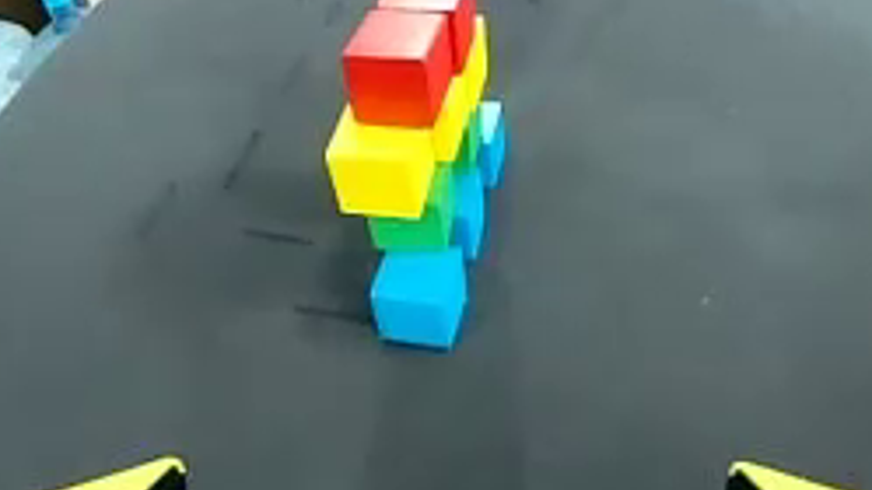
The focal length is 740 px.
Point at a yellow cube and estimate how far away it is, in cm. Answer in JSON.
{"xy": [376, 162], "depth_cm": 25.1}
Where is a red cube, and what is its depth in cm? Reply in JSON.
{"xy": [400, 50], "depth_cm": 24.2}
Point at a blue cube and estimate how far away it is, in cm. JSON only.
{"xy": [414, 285], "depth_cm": 28.4}
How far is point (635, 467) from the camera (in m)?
0.255
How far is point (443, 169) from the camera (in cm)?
27.9
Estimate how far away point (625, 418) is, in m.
0.270
